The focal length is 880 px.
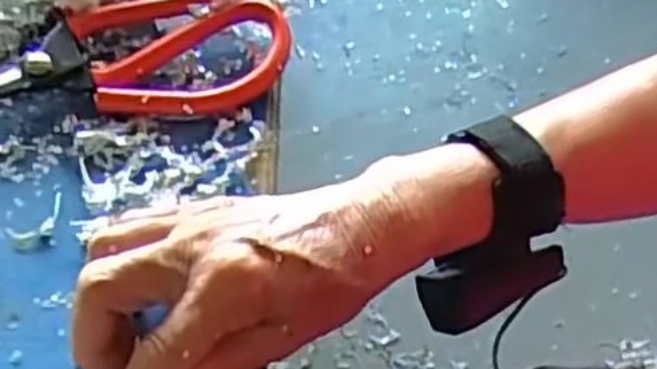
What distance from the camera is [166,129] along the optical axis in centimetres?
42.2

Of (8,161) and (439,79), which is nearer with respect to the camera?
(8,161)

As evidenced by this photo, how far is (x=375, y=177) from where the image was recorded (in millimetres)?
376

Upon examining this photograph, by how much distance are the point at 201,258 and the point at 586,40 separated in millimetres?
1290

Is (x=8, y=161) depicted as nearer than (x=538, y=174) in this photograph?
No

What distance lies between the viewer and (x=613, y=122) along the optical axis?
1.284 ft

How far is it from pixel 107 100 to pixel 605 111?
23.4cm

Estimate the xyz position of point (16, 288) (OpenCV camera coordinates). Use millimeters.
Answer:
(-134, 45, 372)

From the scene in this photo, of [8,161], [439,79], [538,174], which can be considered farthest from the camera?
[439,79]

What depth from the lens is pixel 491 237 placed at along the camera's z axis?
38.4cm

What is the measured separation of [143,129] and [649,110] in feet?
0.767

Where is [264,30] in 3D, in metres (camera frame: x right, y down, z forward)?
(-0.035, -0.083, 0.470)

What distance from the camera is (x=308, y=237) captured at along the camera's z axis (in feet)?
1.112

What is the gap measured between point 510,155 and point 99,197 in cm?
18.3

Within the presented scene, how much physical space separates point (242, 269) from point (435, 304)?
0.376 ft

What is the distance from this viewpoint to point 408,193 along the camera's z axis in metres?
0.361

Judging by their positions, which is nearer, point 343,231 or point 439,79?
point 343,231

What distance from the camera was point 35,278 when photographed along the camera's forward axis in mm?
375

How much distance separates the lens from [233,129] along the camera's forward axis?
42.6 cm

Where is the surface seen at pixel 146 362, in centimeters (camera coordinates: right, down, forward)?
(-6.6, 6.5, 31.7)

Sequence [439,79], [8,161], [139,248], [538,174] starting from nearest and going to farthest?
1. [139,248]
2. [538,174]
3. [8,161]
4. [439,79]

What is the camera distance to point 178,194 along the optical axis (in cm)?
40.1

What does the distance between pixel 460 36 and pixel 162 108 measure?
112.2 cm
